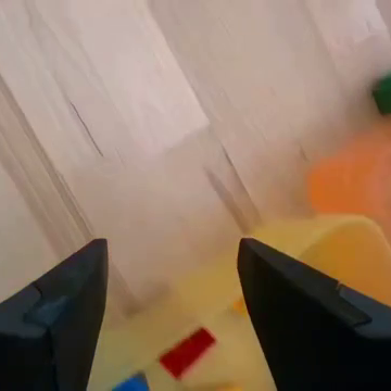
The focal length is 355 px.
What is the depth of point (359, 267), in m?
0.186
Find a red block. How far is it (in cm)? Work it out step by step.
Position in the image: (187, 350)
Edge pixels: (167, 371), (208, 329)
Span in the image = sqrt((208 - 167)^2 + (371 - 329)^2) = 59 px
Actual span ≈ 3.2 cm
Distance from the camera = focal length * actual span / span in the image = 355 * 3.2 / 59 = 19.3 cm
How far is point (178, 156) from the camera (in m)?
0.213
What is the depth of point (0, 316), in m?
0.060
